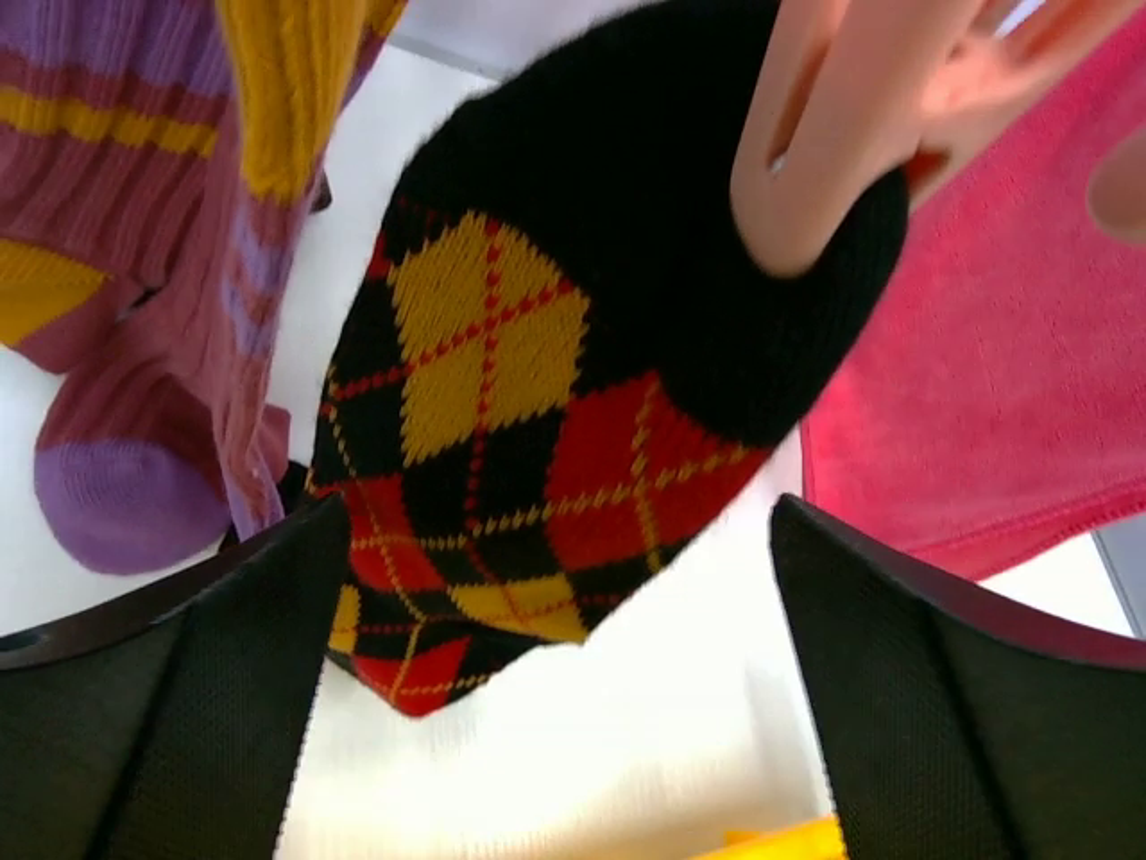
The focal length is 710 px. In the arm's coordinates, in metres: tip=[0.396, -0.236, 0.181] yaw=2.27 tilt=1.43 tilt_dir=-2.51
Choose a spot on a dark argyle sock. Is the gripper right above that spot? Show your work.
Dark argyle sock: at (538, 377)
Where the gripper would land: (559, 520)
Error right in the picture ≈ -0.022 m
Error up in the picture ≈ 0.007 m
Picture right, in the arm's axes = (cos(yaw), sin(yaw)) = (cos(2.27), sin(2.27)) = (-0.644, 0.765)
Picture up, in the arm's axes = (-sin(yaw), cos(yaw)) = (-0.765, -0.644)
Move = error right × picture right + error up × picture up = -0.022 × (-0.644, 0.765) + 0.007 × (-0.765, -0.644) = (0.009, -0.021) m
Target = tip + move = (0.396, -0.236) + (0.009, -0.021) = (0.405, -0.257) m
Length of the move = √(0.009² + (-0.021)²) = 0.023 m
Lined up (within 0.02 m)? 0.023 ≥ 0.02, so no
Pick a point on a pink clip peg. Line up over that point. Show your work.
Pink clip peg: at (842, 126)
Where the gripper would land: (559, 520)
Error right in the picture ≈ -0.010 m, after correcting for the viewing angle (in raw pixels, the point is right of the landing spot)
Error up in the picture ≈ 0.010 m
Picture right, in the arm's axes = (cos(yaw), sin(yaw)) = (cos(2.27), sin(2.27)) = (-0.644, 0.765)
Picture up, in the arm's axes = (-sin(yaw), cos(yaw)) = (-0.765, -0.644)
Move = error right × picture right + error up × picture up = -0.010 × (-0.644, 0.765) + 0.010 × (-0.765, -0.644) = (-0.001, -0.014) m
Target = tip + move = (0.396, -0.236) + (-0.001, -0.014) = (0.395, -0.250) m
Length of the move = √((-0.001)² + (-0.014)²) = 0.014 m
Lined up to begin with (within 0.02 m)? 0.014 < 0.02, so yes
